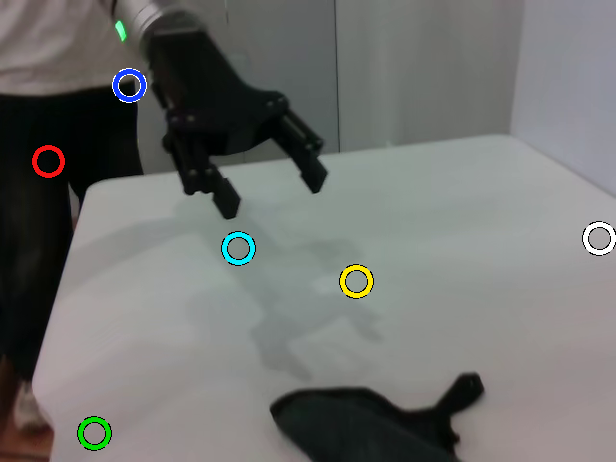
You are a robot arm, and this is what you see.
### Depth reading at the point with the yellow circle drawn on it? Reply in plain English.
The scene depth at the point with the yellow circle drawn on it is 52.3 cm.

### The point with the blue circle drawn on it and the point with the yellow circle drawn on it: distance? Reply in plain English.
The distance separating the point with the blue circle drawn on it and the point with the yellow circle drawn on it is roughly 79.7 cm.

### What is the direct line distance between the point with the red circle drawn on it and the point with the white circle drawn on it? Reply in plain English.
The point with the white circle drawn on it lies at a distance from the point with the red circle drawn on it of about 92.8 cm.

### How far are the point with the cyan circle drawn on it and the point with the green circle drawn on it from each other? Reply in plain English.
The point with the cyan circle drawn on it and the point with the green circle drawn on it sit about 24.1 cm from each other.

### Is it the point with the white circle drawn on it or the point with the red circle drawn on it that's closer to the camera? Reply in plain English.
In the depth comparison of the point with the white circle drawn on it and the point with the red circle drawn on it, the closer one is the point with the white circle drawn on it.

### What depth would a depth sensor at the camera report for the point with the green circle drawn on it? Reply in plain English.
The estimated depth of the point with the green circle drawn on it from the camera is 37.7 cm.

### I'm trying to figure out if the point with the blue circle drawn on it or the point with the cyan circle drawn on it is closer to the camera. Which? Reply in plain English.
Of the point with the cyan circle drawn on it and the point with the blue circle drawn on it, the one nearer the lens is the point with the cyan circle drawn on it.

